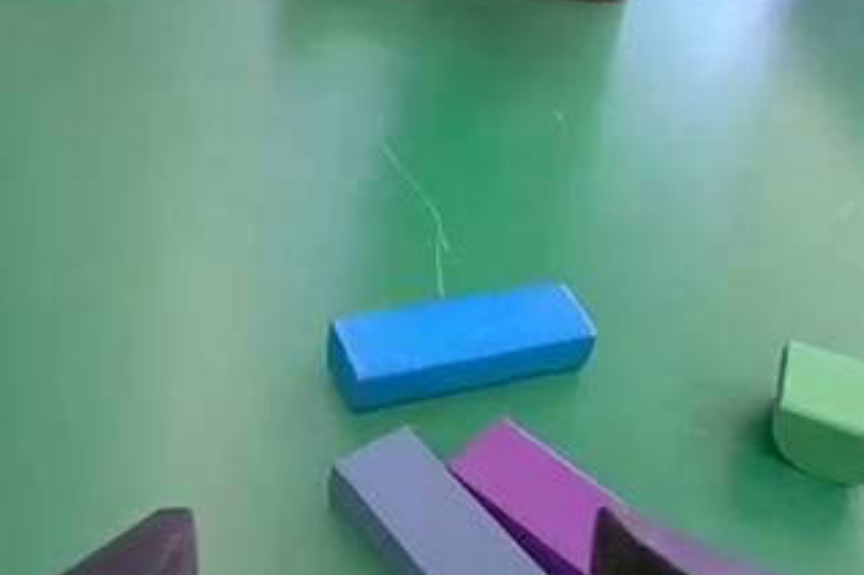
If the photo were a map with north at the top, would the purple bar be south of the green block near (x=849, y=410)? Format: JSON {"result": "yes"}
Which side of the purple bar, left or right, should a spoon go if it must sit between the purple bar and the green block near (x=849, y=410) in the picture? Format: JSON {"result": "right"}
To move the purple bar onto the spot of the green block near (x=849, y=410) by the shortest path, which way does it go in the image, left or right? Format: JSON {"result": "right"}
